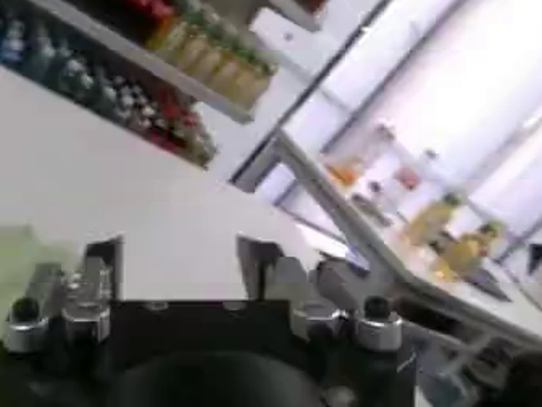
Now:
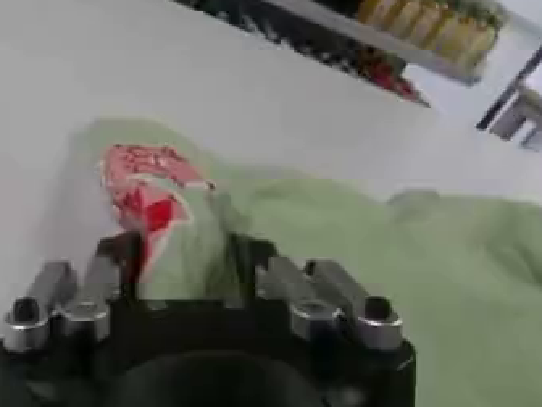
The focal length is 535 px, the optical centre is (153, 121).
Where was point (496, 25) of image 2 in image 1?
[269, 73]
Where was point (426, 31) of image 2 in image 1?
[209, 69]
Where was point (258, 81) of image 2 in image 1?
out of view
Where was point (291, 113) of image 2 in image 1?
out of view
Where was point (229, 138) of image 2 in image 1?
out of view
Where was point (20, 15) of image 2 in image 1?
out of view
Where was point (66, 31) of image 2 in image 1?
out of view
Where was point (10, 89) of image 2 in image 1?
out of view
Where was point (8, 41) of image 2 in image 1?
out of view
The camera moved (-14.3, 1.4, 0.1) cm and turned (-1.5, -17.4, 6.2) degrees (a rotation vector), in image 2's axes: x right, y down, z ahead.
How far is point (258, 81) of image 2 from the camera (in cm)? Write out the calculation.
Same point in image 1: out of view, so can't triangulate
Depth ~ 47.8 cm
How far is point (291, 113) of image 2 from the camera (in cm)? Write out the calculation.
Same point in image 1: out of view, so can't triangulate
Depth ~ 44.9 cm
